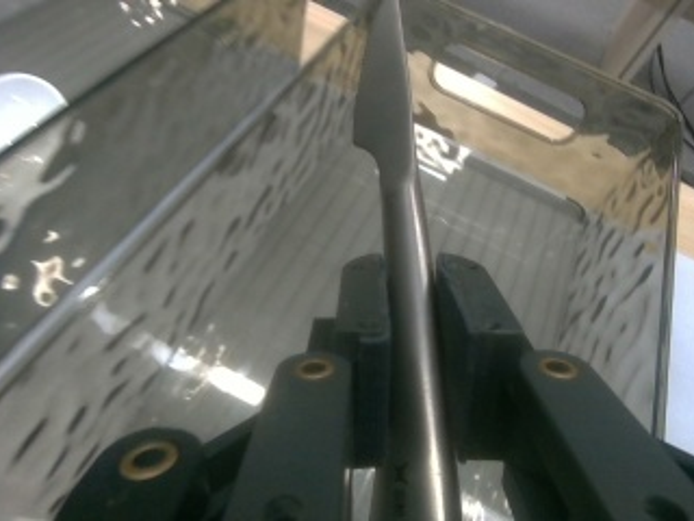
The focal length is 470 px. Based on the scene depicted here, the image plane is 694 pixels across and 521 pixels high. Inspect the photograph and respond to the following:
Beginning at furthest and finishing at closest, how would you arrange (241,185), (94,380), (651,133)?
(651,133)
(241,185)
(94,380)

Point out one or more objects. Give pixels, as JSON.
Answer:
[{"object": "table knife", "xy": [393, 163]}]

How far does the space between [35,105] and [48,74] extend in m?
0.055

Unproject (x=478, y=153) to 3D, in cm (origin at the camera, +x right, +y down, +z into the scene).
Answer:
(8.0, -6.6, 28.4)

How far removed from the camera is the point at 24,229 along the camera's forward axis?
6.29 inches

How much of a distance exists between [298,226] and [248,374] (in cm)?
7.7

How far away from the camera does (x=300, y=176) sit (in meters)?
0.242

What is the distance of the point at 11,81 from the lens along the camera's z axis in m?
0.219

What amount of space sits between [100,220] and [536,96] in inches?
8.50

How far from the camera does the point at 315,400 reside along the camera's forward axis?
0.062m

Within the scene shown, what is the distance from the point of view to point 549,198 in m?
0.278

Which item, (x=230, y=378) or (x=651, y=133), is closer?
(x=230, y=378)

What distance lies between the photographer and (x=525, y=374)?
0.067 m

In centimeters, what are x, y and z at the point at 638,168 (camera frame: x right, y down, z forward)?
(15.1, -4.8, 23.6)

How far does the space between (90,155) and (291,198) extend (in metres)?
0.095

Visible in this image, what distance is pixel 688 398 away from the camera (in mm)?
225

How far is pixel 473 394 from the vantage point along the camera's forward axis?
75mm

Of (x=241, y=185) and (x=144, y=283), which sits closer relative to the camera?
(x=144, y=283)
